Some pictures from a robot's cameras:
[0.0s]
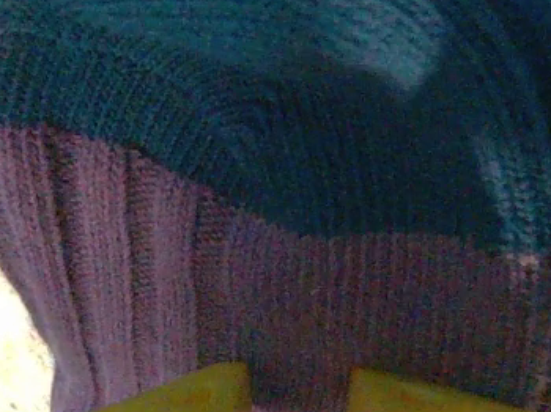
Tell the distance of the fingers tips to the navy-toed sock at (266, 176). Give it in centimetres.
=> 3.5 centimeters
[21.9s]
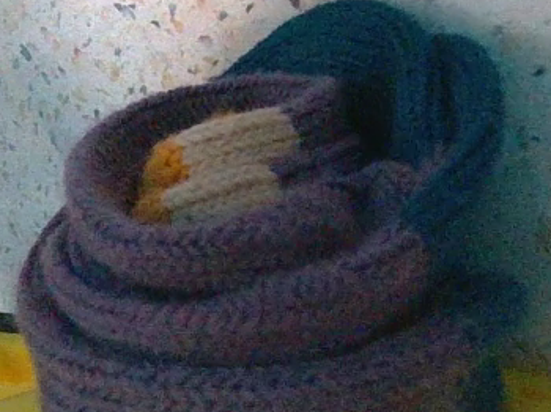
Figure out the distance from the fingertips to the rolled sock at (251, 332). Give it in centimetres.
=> 3.9 centimeters
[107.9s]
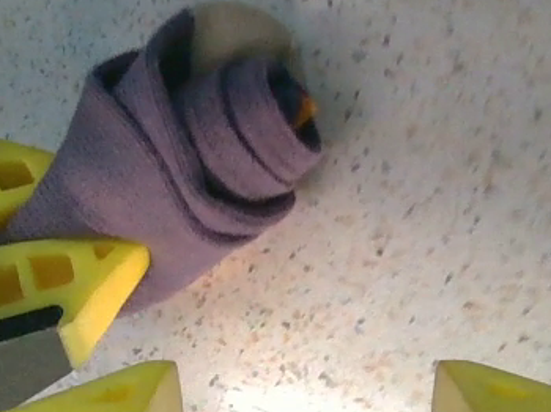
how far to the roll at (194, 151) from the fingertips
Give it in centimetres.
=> 7.8 centimeters
